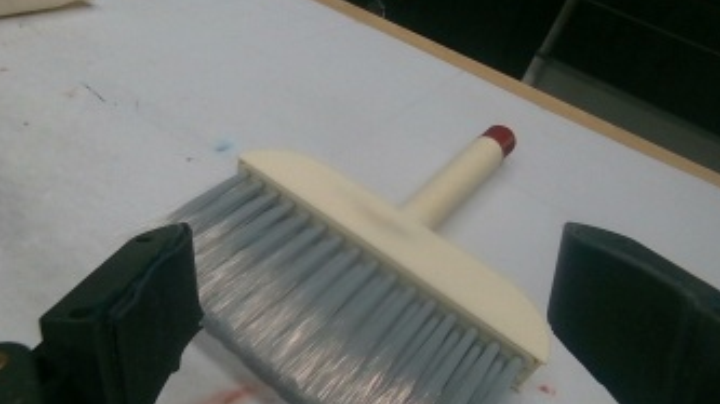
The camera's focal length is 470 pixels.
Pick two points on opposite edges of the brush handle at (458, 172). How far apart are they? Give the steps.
Physical size ≈ 2.1 cm
Opposite edges: (448, 162), (473, 188)
Size in pixels = √((473 − 448)² + (188 − 162)²) = 36 px
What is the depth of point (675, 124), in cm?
144.8
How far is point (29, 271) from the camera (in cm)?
17.8
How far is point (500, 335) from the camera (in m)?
0.180
